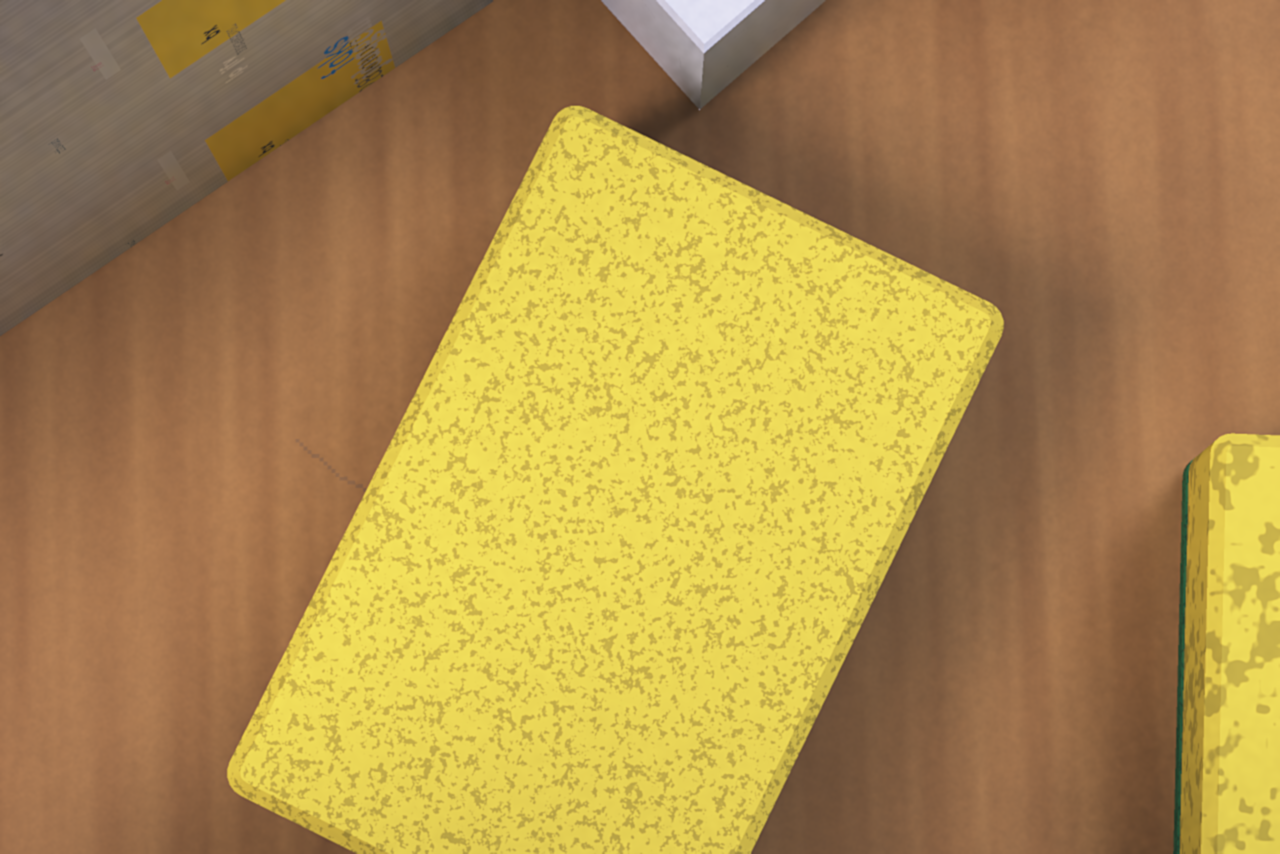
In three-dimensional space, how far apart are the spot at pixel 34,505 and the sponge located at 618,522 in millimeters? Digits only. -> 97
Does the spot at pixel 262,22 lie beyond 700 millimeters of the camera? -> no
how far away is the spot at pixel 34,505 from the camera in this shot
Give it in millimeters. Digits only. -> 569
